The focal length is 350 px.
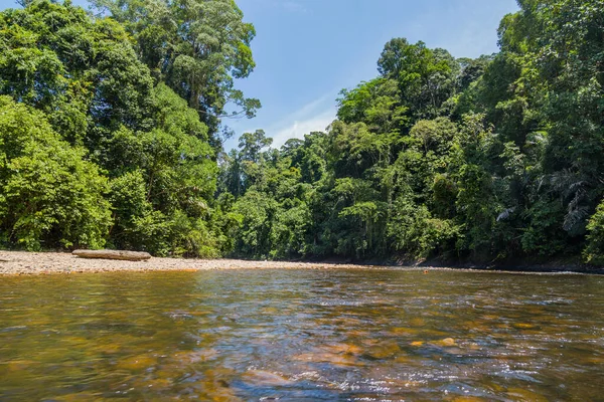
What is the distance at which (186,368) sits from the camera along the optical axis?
241 centimetres

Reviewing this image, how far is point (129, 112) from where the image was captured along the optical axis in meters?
21.0

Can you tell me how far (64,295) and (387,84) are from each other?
120 ft

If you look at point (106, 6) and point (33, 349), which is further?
point (106, 6)

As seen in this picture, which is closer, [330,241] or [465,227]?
[465,227]

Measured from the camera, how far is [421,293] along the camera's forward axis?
6.62 meters

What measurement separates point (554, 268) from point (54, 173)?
74.1ft

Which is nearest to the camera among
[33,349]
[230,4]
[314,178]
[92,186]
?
[33,349]

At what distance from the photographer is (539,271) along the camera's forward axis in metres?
16.3

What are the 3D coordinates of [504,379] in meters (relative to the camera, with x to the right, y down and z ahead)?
(1.31, 1.16, 2.26)

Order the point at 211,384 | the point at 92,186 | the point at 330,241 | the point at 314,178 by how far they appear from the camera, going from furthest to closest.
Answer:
the point at 314,178 → the point at 330,241 → the point at 92,186 → the point at 211,384

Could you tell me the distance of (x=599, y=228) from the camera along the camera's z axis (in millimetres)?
14016

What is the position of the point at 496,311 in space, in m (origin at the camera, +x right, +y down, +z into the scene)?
(2.67, 1.51, 4.80)

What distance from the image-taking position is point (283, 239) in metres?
43.6

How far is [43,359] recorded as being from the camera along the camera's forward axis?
2484 mm

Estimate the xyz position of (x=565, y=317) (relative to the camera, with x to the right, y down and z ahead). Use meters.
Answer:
(3.27, 1.45, 4.35)

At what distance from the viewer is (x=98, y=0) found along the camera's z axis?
29.4 m

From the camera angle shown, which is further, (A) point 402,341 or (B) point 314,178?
(B) point 314,178

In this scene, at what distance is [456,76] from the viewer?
39938mm

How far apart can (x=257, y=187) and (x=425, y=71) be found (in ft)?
102

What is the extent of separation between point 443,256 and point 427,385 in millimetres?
24766

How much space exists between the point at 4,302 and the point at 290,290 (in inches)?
176

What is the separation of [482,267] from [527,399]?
70.7ft
